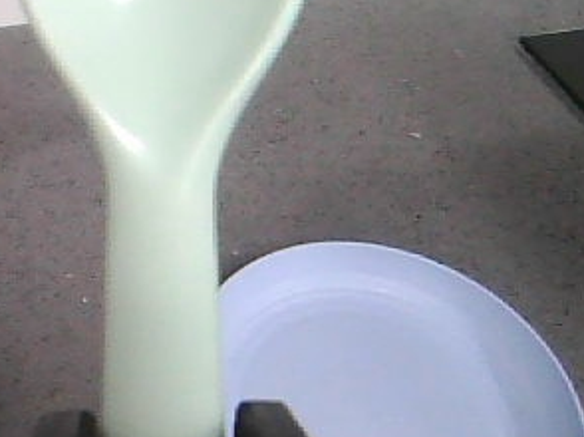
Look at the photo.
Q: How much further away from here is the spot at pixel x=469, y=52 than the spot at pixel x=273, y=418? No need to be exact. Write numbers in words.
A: Twenty-eight inches.
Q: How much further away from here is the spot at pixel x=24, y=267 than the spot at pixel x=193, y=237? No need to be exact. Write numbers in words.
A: Eighteen inches.
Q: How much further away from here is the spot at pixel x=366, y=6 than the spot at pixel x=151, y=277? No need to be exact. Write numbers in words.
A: Twenty-nine inches.
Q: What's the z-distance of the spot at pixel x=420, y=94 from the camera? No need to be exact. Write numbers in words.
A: Thirty-one inches.
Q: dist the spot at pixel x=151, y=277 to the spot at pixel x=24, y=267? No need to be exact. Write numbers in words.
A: Nineteen inches.
